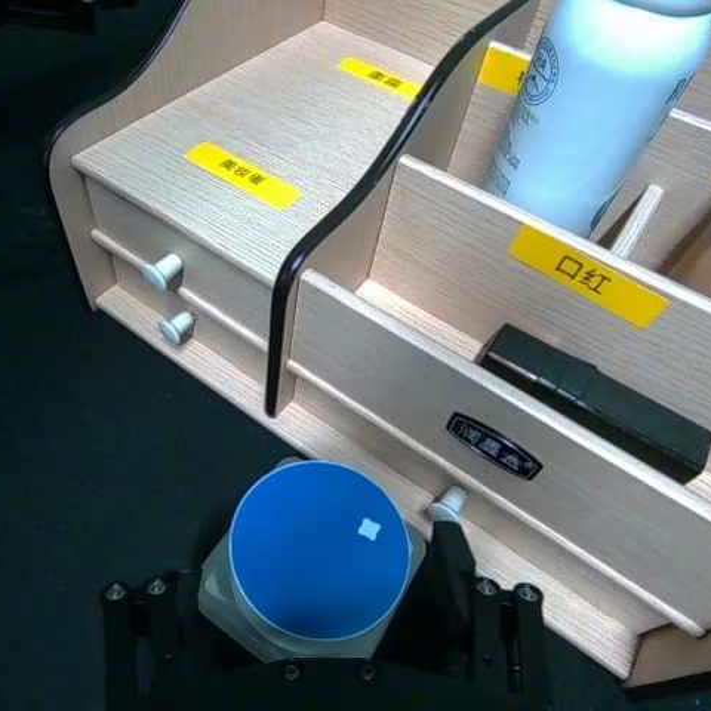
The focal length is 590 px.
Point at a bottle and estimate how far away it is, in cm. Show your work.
Location: (613, 62)
Endpoints: (532, 60), (659, 124)
Span in the image = sqrt((659 - 532)^2 + (124 - 60)^2) = 142 px
Actual span: about 4.1 cm
Distance from the camera = focal length * actual span / span in the image = 590 * 4.1 / 142 = 17.0 cm
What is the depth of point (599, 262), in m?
0.18
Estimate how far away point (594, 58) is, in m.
0.16
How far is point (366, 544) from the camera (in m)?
0.17
